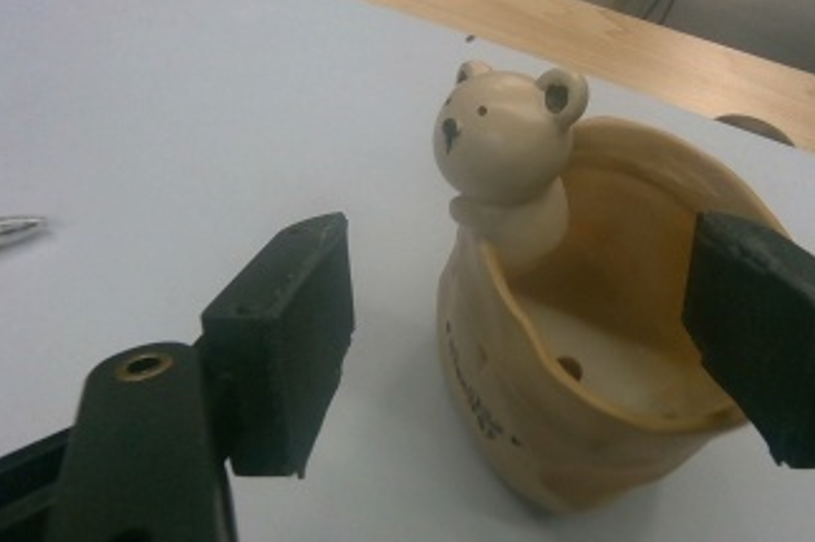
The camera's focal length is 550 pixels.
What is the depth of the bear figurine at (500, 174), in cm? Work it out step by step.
Physical size ≈ 3.0 cm
Edge pixels: (490, 242), (517, 73)
Apparent size = √((517 − 490)² + (242 − 73)²) = 171 px
Distance from the camera = focal length × physical size ÷ apparent size = 550 × 3.0 ÷ 171 = 9.6 cm
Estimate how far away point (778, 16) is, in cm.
166.7
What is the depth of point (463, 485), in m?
0.156
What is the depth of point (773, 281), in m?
0.078
